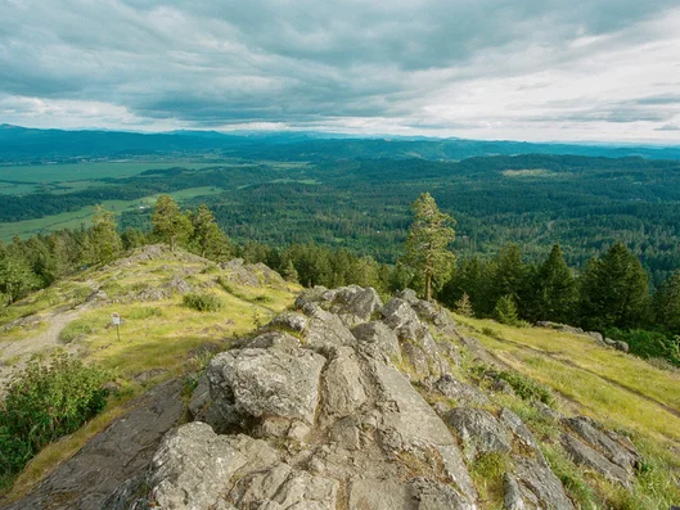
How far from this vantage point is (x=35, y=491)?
35.9 ft

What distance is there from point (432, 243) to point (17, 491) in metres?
35.1

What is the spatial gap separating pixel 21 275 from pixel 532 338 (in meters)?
77.6

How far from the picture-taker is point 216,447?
8004mm

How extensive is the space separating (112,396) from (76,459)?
6.92 meters

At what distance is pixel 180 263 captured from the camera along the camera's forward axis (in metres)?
60.9

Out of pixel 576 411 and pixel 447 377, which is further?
pixel 576 411

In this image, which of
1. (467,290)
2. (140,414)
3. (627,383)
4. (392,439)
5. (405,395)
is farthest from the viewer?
(467,290)

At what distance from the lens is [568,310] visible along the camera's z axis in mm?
60535

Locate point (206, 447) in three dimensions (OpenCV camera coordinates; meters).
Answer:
(-2.80, 4.04, 7.91)

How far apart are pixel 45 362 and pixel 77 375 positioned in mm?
11801

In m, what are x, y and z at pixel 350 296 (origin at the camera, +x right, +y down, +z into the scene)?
(0.56, 2.31, 21.13)

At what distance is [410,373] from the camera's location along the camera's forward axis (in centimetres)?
1450

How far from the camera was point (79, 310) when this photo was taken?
35838 mm

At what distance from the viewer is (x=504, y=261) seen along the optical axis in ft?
214

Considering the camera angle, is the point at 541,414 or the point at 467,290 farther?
the point at 467,290

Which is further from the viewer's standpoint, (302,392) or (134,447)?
(134,447)

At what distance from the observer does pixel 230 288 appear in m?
48.2

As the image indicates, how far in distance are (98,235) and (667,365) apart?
88.8m

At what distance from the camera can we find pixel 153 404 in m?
14.8

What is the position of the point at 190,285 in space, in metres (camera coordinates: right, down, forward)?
(-17.68, 3.70, 44.75)

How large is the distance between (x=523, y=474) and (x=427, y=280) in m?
32.9

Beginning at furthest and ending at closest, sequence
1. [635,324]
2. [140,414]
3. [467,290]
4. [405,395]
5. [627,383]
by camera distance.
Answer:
[467,290] > [635,324] > [627,383] > [140,414] > [405,395]
